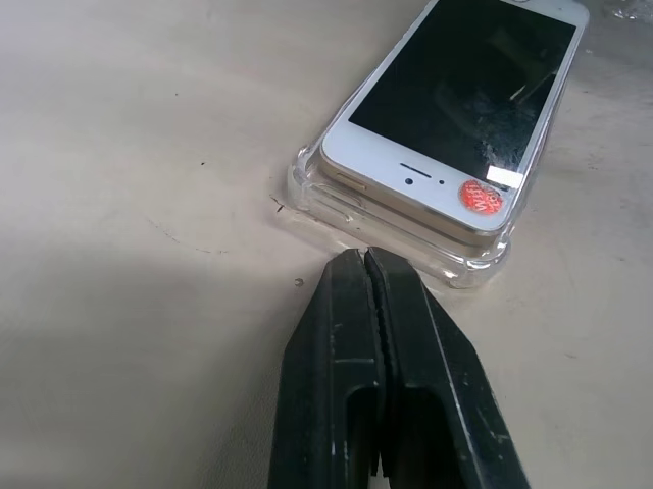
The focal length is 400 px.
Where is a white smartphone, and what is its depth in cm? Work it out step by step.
Pixel: (453, 98)
Endpoints: (385, 59), (544, 133)
Size in pixels = sqrt((544 - 385)^2 + (133 - 59)^2) = 175 px
Real size ≈ 5.6 cm
Distance = focal length * real size / size in pixels = 400 * 5.6 / 175 = 12.8 cm
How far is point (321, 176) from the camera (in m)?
0.109
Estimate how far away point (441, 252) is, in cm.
10.1
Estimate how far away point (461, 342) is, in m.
0.067
